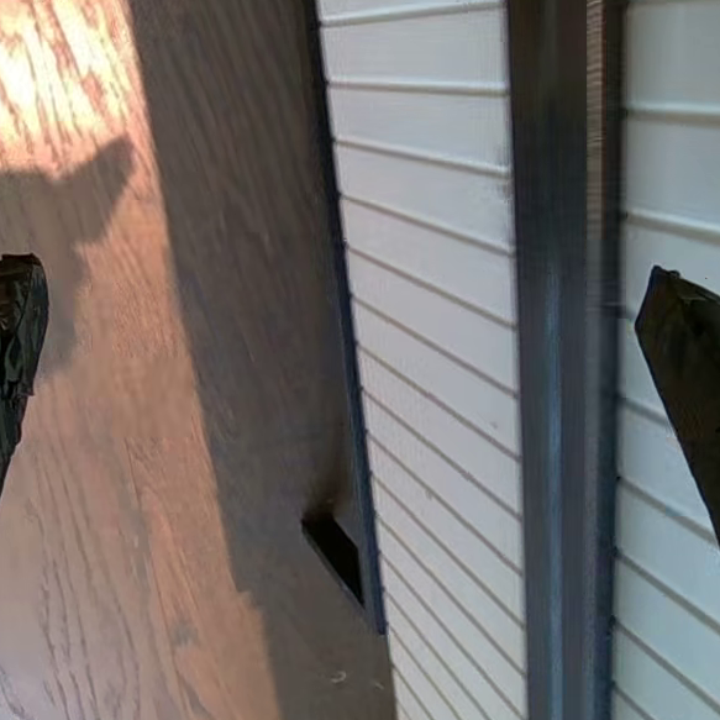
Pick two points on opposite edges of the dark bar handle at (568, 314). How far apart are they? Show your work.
Actual span: about 2.5 cm
Edge pixels: (516, 314), (621, 314)
Apparent span = 621 - 516 = 105 px
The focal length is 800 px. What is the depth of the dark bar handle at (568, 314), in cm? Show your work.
Distance from the camera = focal length * actual span / apparent span = 800 * 2.5 / 105 = 19.0 cm
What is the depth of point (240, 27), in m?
0.42
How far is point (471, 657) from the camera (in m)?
0.30
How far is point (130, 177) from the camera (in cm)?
41.9
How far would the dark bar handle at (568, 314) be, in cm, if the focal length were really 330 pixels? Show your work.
Distance from the camera = focal length * actual span / apparent span = 330 * 2.5 / 105 = 7.9 cm
